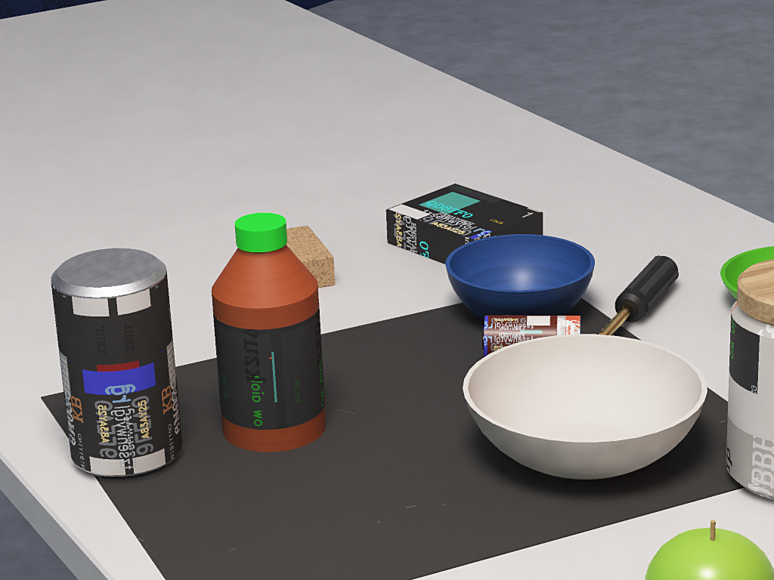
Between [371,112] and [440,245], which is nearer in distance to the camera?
[440,245]

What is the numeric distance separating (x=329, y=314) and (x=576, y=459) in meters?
0.315

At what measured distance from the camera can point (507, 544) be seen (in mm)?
1086

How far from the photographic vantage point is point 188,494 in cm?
115.1

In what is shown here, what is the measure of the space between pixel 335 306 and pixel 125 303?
287mm

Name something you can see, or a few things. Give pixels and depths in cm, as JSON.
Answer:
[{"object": "screwdriver", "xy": [642, 292], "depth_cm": 133.7}, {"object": "box", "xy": [456, 220], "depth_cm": 145.2}]

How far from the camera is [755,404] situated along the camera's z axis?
109.8cm

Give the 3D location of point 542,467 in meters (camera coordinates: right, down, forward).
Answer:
(0.087, 0.099, 1.124)

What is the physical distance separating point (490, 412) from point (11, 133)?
2.376 feet

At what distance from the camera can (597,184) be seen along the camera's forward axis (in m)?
1.587

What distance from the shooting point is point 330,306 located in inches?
54.71

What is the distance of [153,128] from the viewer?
1.756 m

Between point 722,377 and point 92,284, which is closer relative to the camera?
point 92,284

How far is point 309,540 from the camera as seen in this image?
3.604 feet

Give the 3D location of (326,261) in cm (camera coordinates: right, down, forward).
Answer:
(-4.3, -2.0, 141.3)

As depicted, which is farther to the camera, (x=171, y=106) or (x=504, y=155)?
(x=171, y=106)

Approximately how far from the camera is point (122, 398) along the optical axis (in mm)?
1146

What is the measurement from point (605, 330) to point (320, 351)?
0.207 metres
